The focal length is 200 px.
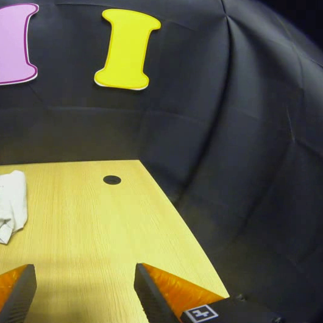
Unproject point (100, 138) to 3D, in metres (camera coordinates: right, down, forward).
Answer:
(-0.192, -0.089, 0.610)

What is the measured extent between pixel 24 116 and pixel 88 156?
26.5cm

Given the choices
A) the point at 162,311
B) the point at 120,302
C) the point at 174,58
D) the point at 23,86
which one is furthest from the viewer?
the point at 174,58

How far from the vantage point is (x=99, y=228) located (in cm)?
39.1

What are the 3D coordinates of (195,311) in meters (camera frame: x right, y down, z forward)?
(0.027, 0.080, 0.071)

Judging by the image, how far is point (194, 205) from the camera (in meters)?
0.798

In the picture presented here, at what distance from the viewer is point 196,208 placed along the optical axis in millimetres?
787

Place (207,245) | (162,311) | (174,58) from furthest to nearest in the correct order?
(207,245) → (174,58) → (162,311)

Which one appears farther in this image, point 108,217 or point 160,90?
point 160,90

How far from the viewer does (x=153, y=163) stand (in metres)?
0.766

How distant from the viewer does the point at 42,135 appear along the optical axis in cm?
51.0

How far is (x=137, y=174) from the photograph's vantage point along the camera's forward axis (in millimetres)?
646

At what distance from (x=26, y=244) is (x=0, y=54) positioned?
54.6 centimetres

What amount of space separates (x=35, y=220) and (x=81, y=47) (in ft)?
1.704

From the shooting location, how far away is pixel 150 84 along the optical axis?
56.3cm

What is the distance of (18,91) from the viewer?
397 millimetres

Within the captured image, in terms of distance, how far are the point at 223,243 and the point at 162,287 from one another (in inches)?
28.12

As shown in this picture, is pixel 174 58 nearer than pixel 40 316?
No

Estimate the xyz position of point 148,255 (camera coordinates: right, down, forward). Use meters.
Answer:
(-0.013, 0.214, 0.361)

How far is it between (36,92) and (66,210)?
1.233ft

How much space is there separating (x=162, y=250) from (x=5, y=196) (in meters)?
0.380

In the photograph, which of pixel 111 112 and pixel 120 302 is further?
pixel 111 112

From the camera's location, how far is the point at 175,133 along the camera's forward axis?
2.347ft
